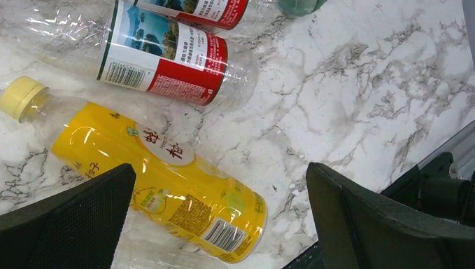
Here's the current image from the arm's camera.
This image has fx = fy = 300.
The surface at (320, 66) or the surface at (164, 149): which one is nearer the camera?

The surface at (164, 149).

I want to know how far the yellow-filled bottle near (167, 191) is from the camera. Report lengths in millimeters.

224 millimeters.

i need the depth for the surface at (376, 137)
Report lengths in millimeters.

442 millimeters.

For this image, is the surface at (97, 178) less than 60 millimeters away from the camera? (yes/no)

No.

Measure the straight-line distance from the yellow-filled bottle near (167, 191) to the surface at (357, 0). Report lengths in millimeters.

373 millimeters.

